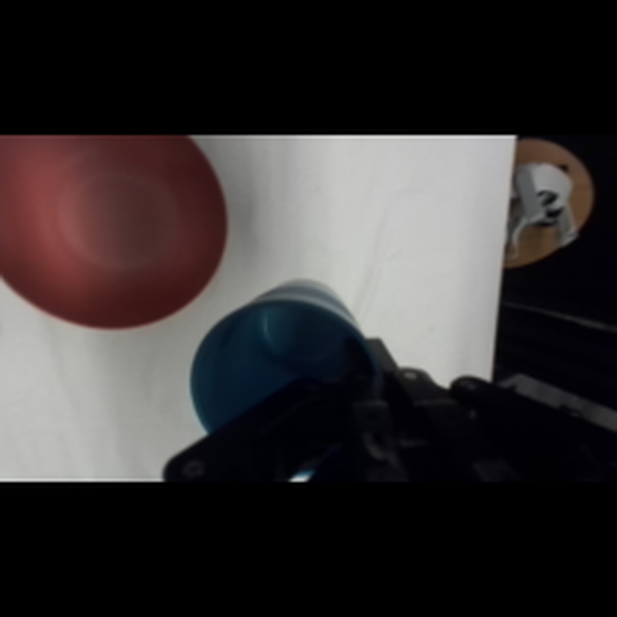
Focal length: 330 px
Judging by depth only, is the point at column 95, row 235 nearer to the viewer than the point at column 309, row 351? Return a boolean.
False
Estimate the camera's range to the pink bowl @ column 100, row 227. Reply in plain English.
Relative to the camera, the pink bowl @ column 100, row 227 sits at a depth of 30.1 centimeters.
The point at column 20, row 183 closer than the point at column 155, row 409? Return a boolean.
True
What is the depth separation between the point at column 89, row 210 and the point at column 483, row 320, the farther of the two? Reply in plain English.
Measured from the camera, the point at column 483, row 320 sits behind the point at column 89, row 210 by 26.8 centimeters.
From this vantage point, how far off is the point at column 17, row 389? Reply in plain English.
Seen from the camera, the point at column 17, row 389 lies at a depth of 30.3 centimeters.
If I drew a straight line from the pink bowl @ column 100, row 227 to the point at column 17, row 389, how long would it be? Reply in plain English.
The 3D distance between the pink bowl @ column 100, row 227 and the point at column 17, row 389 comes to 16.6 centimeters.
